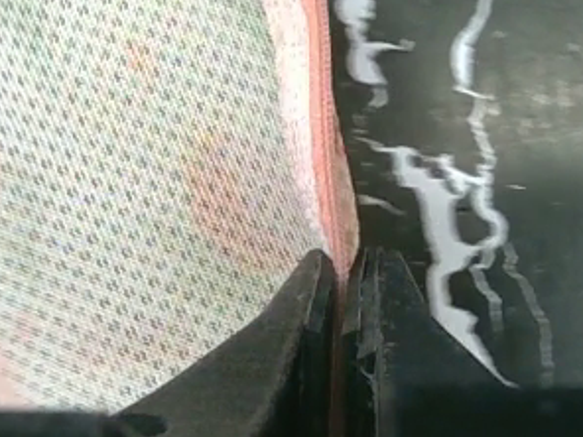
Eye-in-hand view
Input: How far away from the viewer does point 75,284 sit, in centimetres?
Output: 19.0 cm
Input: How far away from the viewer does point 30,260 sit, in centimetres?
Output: 19.2 cm
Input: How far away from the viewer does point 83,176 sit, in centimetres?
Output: 18.5 cm
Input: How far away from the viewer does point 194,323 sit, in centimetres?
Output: 18.4 cm
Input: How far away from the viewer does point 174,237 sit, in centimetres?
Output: 18.2 cm
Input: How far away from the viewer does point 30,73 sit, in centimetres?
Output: 18.3 cm
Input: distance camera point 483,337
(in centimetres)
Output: 21.4 cm
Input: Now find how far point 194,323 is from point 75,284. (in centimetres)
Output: 2.7 cm
